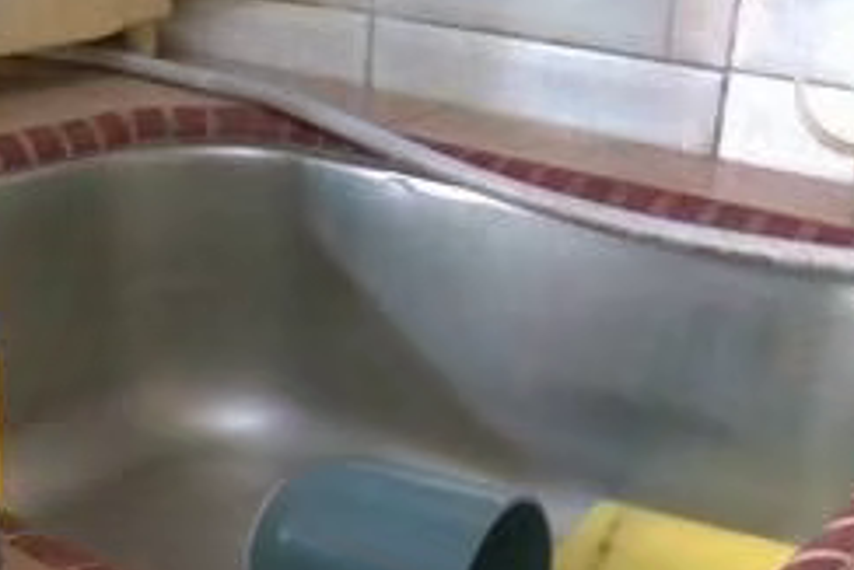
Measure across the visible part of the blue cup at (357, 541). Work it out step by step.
Real size: about 10.6 cm
Edges: (250, 561), (539, 509)
Size in pixels = sqrt((539 - 250)^2 + (561 - 509)^2) = 294 px
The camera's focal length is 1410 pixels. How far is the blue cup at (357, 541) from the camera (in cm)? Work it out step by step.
Depth = focal length * real size / size in pixels = 1410 * 10.6 / 294 = 50.8 cm
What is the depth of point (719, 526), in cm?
55.0
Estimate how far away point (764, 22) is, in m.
0.57
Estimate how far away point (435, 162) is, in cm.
59.1
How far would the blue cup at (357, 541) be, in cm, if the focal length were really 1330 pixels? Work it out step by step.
Depth = focal length * real size / size in pixels = 1330 * 10.6 / 294 = 48.0 cm
